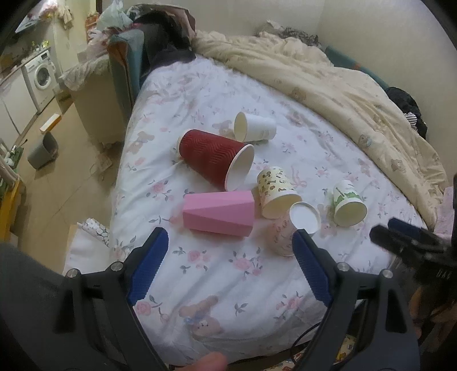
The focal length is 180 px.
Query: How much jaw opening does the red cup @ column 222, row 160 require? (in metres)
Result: Looks like 0.076m.
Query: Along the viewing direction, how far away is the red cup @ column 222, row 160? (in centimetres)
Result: 26.0cm from the camera.
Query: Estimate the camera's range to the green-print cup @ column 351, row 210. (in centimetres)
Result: About 27.3cm.
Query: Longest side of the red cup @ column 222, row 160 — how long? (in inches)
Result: Maybe 5.4in.
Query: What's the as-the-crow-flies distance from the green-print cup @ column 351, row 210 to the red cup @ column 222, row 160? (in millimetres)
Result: About 256mm, straight-line.
